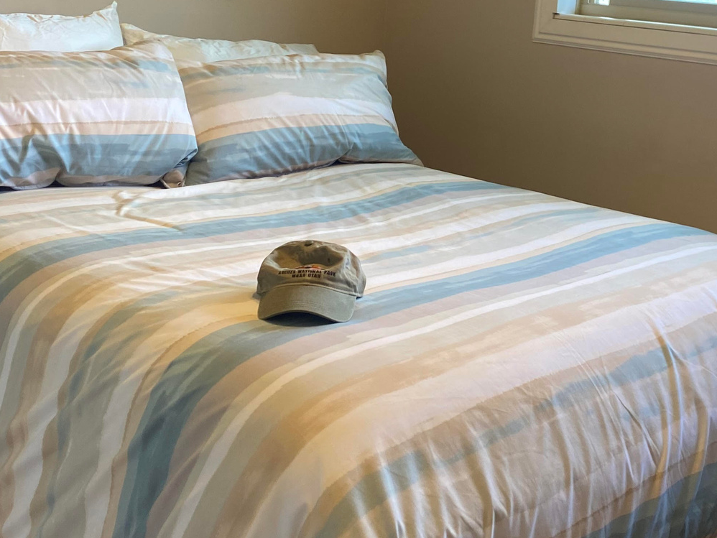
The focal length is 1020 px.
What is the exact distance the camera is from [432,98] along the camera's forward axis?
3612 mm

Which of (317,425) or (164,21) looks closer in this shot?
(317,425)

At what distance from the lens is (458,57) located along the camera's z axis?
3.50 m

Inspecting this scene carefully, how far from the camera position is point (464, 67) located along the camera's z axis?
11.4ft

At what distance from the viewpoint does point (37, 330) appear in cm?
169

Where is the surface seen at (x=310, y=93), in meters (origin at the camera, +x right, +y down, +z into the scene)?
(-0.12, -0.46, 2.71)

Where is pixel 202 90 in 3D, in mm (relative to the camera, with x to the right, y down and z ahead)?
(-388, -452, 2607)

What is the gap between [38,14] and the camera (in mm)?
2771

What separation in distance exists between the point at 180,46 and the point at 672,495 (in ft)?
6.00

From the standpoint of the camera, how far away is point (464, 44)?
11.4 feet

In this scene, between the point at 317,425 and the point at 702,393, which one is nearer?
the point at 317,425

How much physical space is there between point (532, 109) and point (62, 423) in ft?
6.95

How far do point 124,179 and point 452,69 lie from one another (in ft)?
4.89

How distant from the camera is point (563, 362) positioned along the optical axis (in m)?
1.52

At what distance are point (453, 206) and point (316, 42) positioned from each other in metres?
1.40

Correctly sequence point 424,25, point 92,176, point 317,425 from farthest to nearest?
point 424,25, point 92,176, point 317,425

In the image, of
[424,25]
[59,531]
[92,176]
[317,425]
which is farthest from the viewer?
[424,25]

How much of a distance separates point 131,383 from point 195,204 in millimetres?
853

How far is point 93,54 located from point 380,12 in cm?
148

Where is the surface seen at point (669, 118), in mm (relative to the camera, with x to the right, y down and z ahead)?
(921, -443, 2929)

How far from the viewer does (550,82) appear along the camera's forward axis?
323 centimetres

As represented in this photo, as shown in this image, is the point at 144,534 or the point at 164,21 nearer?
the point at 144,534

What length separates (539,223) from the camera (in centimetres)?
224
